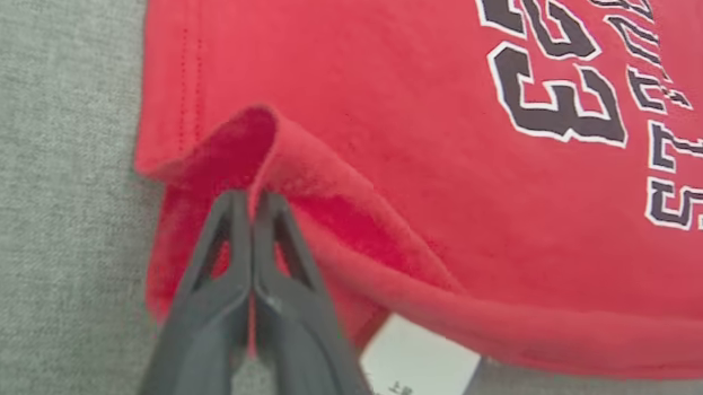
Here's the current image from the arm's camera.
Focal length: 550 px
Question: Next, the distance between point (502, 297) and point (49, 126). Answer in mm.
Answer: 164 millimetres

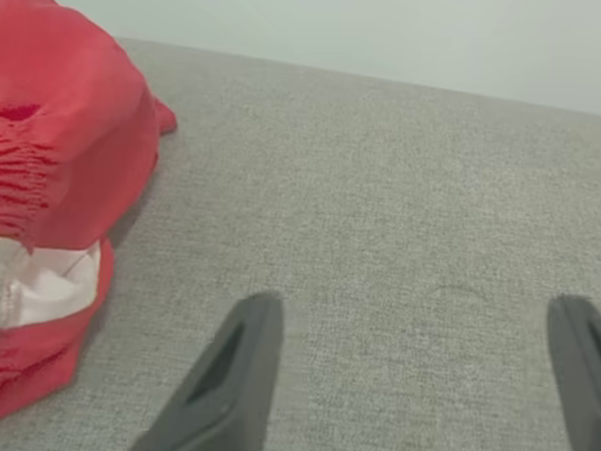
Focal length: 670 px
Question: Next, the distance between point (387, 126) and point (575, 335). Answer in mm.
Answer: 290 millimetres

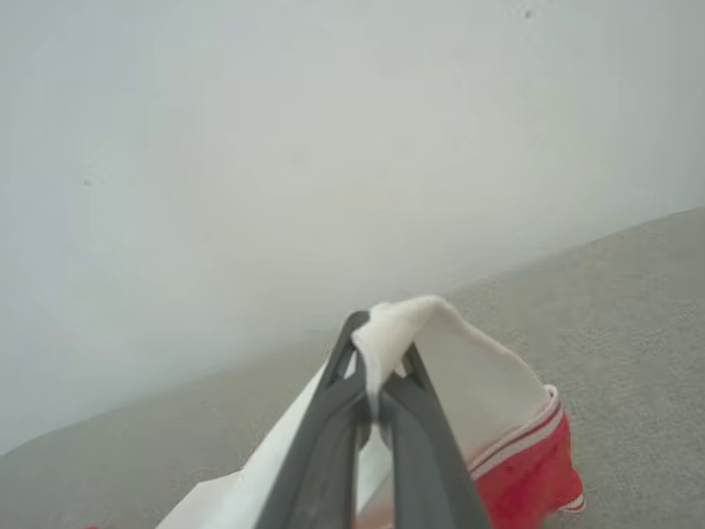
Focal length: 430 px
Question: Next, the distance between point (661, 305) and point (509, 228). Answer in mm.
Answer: 247 millimetres

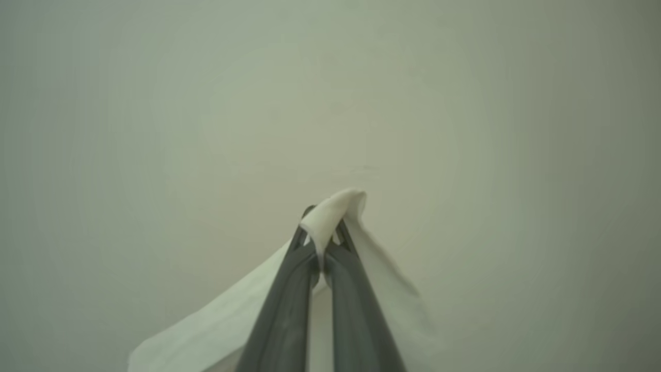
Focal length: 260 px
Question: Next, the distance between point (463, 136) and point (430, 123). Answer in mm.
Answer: 52 millimetres

